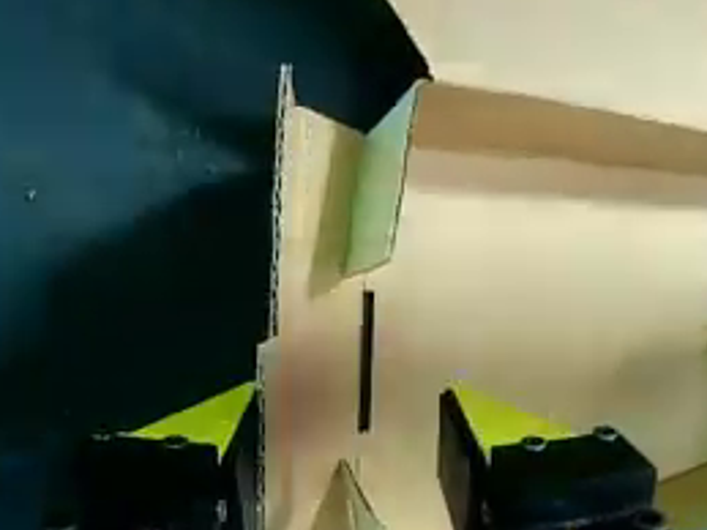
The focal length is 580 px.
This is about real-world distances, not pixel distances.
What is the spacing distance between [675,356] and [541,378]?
0.225 ft

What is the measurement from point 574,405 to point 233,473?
0.474ft

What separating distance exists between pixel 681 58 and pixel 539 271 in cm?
8.3

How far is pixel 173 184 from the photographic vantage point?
0.154 meters

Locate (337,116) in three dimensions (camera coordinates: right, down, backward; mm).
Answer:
(-5, -43, -165)

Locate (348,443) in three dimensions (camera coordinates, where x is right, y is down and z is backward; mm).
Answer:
(-2, 54, -169)

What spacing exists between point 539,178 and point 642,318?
0.072 metres

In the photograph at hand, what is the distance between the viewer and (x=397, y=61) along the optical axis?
0.553ft

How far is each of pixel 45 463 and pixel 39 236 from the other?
0.068 metres

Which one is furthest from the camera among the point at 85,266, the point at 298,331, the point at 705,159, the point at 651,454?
the point at 651,454

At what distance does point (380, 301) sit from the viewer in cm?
17.1

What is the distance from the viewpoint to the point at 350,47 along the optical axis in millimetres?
164

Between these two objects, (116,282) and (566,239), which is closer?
(116,282)

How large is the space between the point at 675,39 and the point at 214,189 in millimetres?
143

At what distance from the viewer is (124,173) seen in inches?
5.88

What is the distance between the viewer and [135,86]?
148mm

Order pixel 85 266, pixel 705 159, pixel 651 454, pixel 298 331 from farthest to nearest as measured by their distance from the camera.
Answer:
pixel 651 454 > pixel 705 159 > pixel 85 266 > pixel 298 331

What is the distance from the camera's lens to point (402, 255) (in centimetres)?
17.2

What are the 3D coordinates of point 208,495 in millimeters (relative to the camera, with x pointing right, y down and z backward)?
(-21, 34, -77)

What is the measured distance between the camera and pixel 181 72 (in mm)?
152

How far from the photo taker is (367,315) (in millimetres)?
171

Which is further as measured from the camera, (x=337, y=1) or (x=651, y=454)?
(x=651, y=454)

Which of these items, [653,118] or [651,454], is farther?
[651,454]
